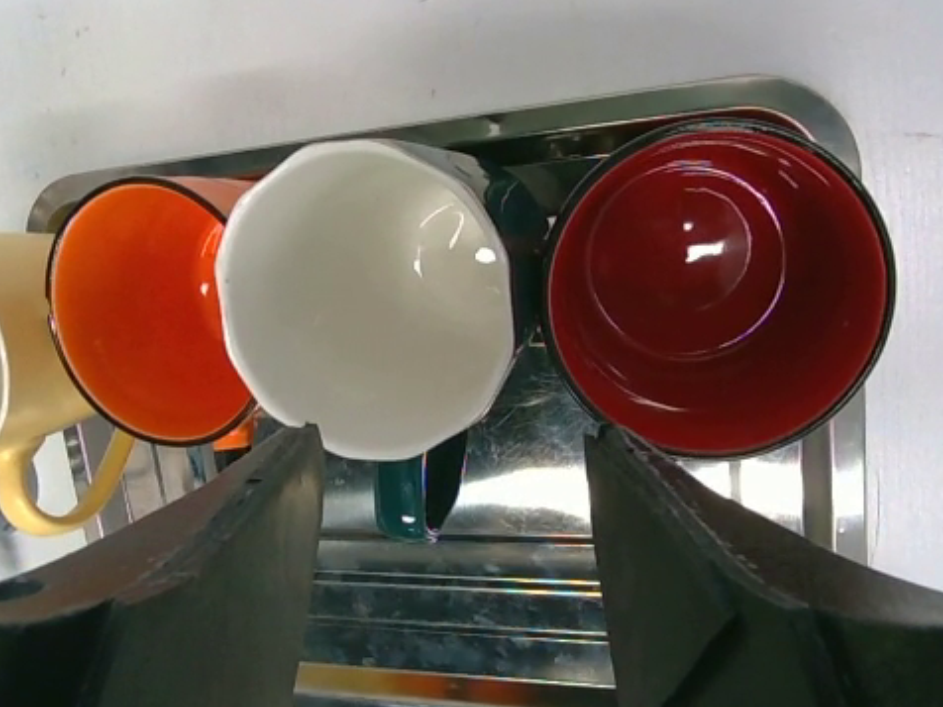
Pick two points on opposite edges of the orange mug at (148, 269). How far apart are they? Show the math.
Real size ≈ 8.6 cm
Opposite edges: (148, 177), (150, 440)
Size in pixels = √((150 - 148)² + (440 - 177)²) = 263 px
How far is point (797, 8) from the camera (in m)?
0.25
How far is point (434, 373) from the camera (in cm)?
20.6
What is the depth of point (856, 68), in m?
0.25
